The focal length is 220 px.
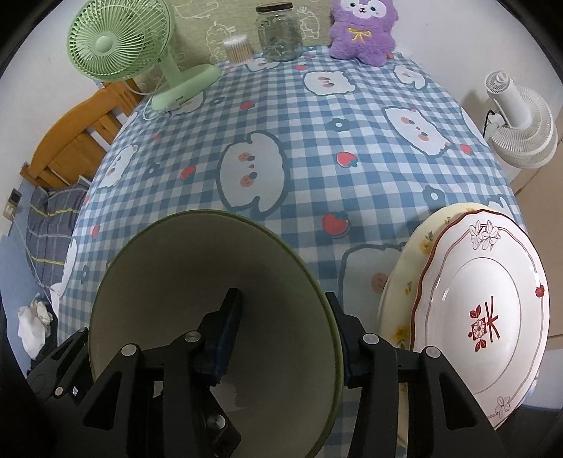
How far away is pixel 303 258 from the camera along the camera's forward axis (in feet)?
0.588

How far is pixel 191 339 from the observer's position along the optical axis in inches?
2.87

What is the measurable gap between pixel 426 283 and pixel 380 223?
8.2 cm

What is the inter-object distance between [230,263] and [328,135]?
0.199 m

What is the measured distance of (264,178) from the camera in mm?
217

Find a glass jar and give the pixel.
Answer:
(279, 33)

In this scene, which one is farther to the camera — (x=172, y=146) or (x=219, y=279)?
(x=172, y=146)

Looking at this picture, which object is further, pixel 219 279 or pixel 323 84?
pixel 323 84

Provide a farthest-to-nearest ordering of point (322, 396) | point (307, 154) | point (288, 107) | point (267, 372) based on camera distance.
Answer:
point (288, 107)
point (307, 154)
point (267, 372)
point (322, 396)

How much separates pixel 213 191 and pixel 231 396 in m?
0.194

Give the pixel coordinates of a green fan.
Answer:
(140, 53)

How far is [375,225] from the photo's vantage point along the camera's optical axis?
0.585 ft

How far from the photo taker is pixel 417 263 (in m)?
0.120

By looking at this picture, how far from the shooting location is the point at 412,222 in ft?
0.566

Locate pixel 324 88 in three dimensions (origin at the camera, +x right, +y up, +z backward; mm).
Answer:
(69, 237, -271)

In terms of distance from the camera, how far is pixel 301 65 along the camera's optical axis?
1.041 feet

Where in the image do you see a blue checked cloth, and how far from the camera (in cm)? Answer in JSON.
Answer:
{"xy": [316, 140], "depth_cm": 22.8}

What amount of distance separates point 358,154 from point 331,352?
0.686 feet

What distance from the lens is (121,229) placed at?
9.03 inches

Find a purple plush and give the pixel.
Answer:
[362,28]

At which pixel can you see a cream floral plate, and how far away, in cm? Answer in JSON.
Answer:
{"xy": [418, 254], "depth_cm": 12.3}

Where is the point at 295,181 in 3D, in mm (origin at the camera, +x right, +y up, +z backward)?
(15, 59, -209)

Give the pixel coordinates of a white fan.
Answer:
[517,119]
